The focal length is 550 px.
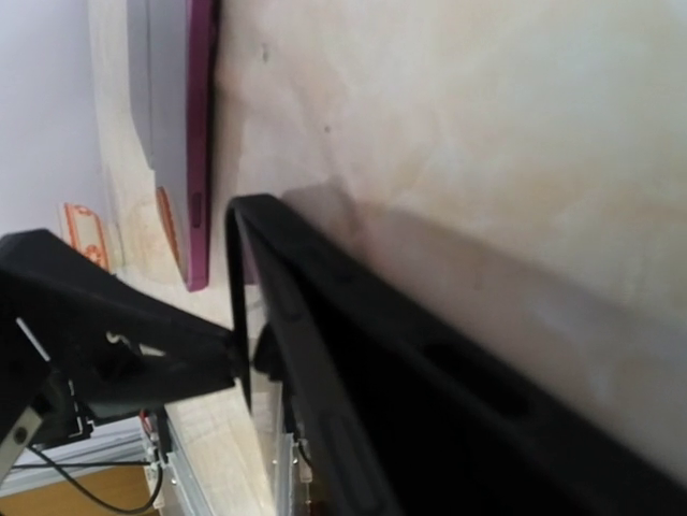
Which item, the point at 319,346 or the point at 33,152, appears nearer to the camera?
the point at 319,346

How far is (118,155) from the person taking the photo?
45.9cm

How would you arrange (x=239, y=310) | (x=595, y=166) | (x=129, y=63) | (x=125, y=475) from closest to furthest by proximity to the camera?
1. (x=595, y=166)
2. (x=239, y=310)
3. (x=129, y=63)
4. (x=125, y=475)

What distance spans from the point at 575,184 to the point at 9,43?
2.364 feet

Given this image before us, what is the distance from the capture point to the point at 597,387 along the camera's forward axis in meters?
0.065

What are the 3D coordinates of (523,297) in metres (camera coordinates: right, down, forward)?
(0.026, 0.005, 0.074)

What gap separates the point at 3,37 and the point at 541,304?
720 millimetres

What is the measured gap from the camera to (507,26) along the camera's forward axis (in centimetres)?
6.6

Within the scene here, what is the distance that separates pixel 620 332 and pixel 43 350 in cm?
17.0

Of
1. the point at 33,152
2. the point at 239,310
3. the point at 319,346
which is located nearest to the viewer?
the point at 319,346

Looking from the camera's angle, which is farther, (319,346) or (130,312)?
(130,312)

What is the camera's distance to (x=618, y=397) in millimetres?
62

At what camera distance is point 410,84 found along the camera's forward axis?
86 mm

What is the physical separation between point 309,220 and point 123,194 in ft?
1.276

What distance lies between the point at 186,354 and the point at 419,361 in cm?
7.5

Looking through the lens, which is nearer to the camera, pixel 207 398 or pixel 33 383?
pixel 33 383

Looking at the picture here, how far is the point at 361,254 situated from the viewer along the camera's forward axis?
0.112 meters

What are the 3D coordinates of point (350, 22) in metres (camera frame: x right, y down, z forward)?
(0.002, -0.044, 0.098)

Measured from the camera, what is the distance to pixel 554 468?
6.4cm

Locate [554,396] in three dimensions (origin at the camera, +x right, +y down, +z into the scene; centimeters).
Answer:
(3.0, 1.9, 7.1)

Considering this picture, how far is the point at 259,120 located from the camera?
0.487ft

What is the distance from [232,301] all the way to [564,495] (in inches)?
4.68

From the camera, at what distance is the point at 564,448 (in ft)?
0.214
